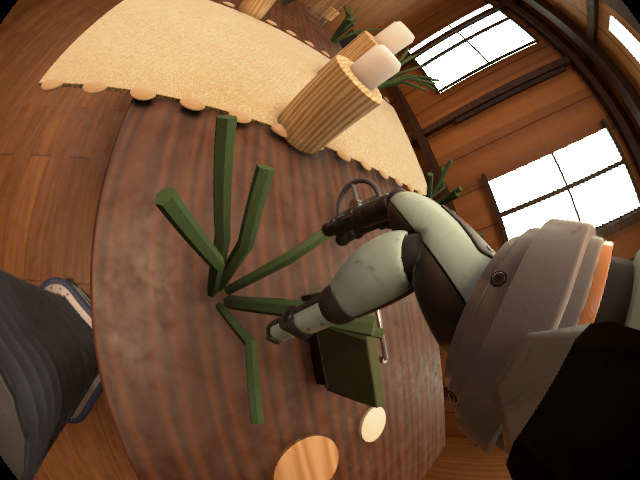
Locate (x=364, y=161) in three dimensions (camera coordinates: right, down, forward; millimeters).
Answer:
(147, -260, 731)

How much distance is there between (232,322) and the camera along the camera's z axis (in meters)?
0.234

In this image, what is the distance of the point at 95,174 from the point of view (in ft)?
2.415

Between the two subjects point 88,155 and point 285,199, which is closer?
point 285,199

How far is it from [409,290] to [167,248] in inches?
13.49

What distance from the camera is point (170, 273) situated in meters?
0.291

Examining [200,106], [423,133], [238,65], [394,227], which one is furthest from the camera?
[423,133]

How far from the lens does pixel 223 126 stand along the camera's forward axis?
151 millimetres

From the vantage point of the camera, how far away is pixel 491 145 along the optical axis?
1.938 metres

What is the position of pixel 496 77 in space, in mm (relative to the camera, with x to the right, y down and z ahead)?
(2143, -1973, 1742)

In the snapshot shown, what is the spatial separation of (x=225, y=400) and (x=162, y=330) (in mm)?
143

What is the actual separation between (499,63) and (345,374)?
11.543 ft

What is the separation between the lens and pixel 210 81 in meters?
0.420

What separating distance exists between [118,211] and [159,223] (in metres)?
0.072

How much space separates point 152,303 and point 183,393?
137mm

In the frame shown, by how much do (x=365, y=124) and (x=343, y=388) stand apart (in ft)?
3.101

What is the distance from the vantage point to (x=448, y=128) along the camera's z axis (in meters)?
2.317

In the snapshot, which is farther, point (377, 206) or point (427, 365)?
point (427, 365)

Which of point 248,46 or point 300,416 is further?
point 248,46

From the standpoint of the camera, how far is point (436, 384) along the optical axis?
2.293 feet

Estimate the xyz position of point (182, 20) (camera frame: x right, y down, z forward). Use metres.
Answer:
(-0.427, -0.682, 0.396)

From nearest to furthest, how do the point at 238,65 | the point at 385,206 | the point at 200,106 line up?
the point at 385,206
the point at 200,106
the point at 238,65

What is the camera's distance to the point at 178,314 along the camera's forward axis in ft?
0.922
